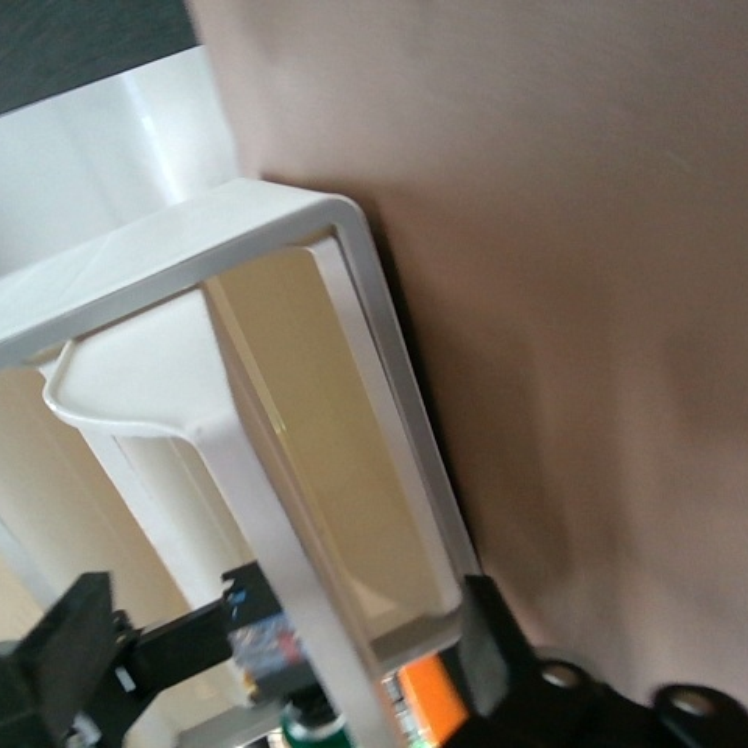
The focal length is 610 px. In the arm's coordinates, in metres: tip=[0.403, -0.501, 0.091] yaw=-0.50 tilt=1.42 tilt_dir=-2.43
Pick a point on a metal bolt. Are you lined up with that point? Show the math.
Metal bolt: pixel (684, 700)
Where the gripper would land, going straight down: (588, 467)
Offset right in the image ≈ 0.036 m
Offset up in the image ≈ 0.069 m, ignoring height (the point only appears below the landing spot because of the viewpoint)
Image right, in the arm's axes = (cos(yaw), sin(yaw)) = (cos(-0.50), sin(-0.50)) = (0.878, -0.479)
Image up, in the arm's axes = (-sin(yaw), cos(yaw)) = (0.479, 0.878)
Move = offset right * image right + offset up * image up = 0.036 * (0.878, -0.479) + 0.069 * (0.479, 0.878) = (0.065, 0.043) m
New position = tip + move = (0.403, -0.501) + (0.065, 0.043) = (0.468, -0.458) m
Distance to move = sqrt(0.065^2 + 0.043^2) = 0.078 m
Lined up (within 0.02 m)? 0.078 >= 0.02, so no
